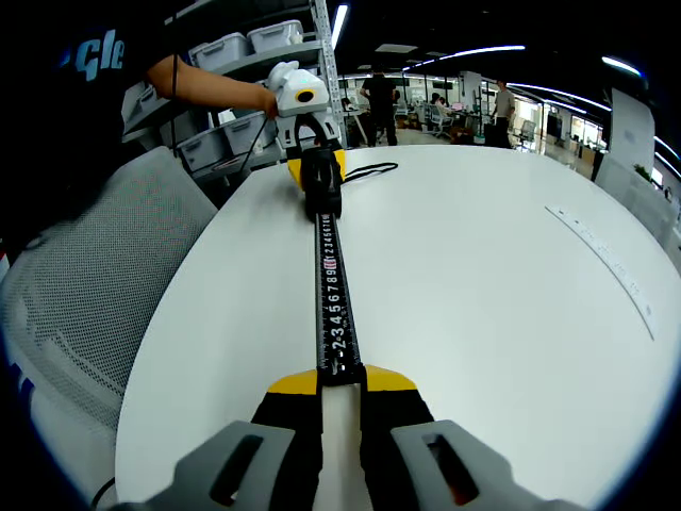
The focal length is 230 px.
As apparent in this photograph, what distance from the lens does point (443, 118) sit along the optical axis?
12.075 feet

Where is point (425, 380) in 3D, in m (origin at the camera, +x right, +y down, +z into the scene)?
(0.049, 0.071, 0.117)

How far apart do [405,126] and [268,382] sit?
592.7cm

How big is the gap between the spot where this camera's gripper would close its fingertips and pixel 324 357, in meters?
0.017

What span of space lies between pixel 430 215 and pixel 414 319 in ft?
0.516

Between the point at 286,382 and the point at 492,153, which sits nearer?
the point at 286,382

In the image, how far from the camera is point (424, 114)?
13.618 ft

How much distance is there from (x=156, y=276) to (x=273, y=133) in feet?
4.383

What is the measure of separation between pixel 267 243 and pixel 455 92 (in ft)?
21.571

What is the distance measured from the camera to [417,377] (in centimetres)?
12.0

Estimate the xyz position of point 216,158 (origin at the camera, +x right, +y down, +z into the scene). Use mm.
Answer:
(-818, -674, 1158)

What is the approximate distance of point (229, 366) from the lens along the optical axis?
13.8 centimetres

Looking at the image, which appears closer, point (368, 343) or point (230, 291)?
point (368, 343)

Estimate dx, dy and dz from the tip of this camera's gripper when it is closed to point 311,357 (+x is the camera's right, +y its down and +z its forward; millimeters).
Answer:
(-26, 1, 15)

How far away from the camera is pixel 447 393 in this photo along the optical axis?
0.108 m

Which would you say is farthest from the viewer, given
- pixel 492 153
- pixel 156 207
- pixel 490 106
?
pixel 490 106

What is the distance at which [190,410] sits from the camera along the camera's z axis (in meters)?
0.107

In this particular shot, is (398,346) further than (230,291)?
No

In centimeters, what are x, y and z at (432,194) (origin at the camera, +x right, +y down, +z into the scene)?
(13.1, -10.3, 30.7)

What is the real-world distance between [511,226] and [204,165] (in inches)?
62.27

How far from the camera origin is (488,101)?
3486mm

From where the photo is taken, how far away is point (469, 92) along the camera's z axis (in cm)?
359.3

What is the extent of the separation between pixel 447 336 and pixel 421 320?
23 mm

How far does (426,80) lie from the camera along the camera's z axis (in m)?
4.166

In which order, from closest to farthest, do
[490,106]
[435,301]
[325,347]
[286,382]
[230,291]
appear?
[286,382] < [325,347] < [435,301] < [230,291] < [490,106]

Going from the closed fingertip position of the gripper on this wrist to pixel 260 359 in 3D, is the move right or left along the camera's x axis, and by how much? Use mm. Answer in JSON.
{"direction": "left", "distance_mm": 64}

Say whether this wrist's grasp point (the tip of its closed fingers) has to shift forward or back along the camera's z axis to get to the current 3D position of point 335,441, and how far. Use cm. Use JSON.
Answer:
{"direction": "back", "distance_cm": 3.0}
